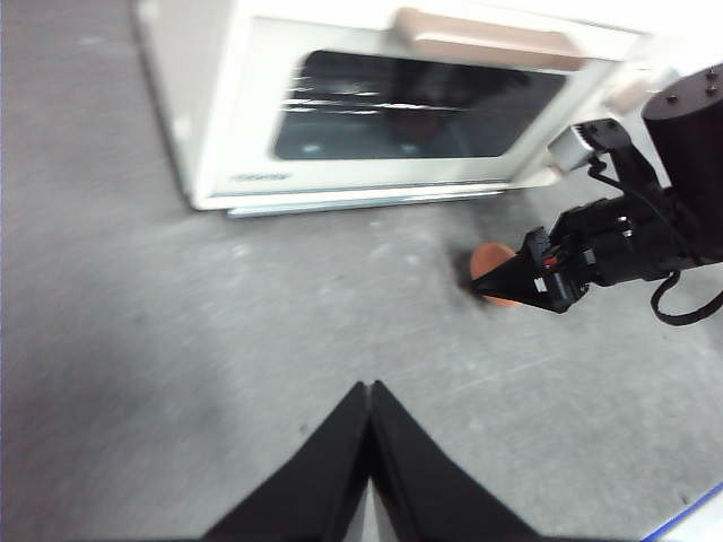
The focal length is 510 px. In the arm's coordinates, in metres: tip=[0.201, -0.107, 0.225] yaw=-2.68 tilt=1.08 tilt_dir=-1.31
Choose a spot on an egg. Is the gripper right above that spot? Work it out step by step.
Egg: at (494, 263)
Spot straight below the gripper: below the picture
Error right in the picture: about 0.178 m
Error up in the picture: about 0.231 m
Picture right, in the arm's axes = (cos(yaw), sin(yaw)) = (cos(-2.68), sin(-2.68)) = (-0.895, -0.445)
Picture up, in the arm's axes = (-sin(yaw), cos(yaw)) = (0.445, -0.895)
Move = error right * picture right + error up * picture up = 0.178 * (-0.895, -0.445) + 0.231 * (0.445, -0.895) = (-0.057, -0.286) m
Goal = tip + move = (0.201, -0.107) + (-0.057, -0.286) = (0.144, -0.393) m
Length of the move = sqrt((-0.057)^2 + (-0.286)^2) = 0.292 m
Lined up (within 0.02 m)? 0.292 >= 0.02, so no
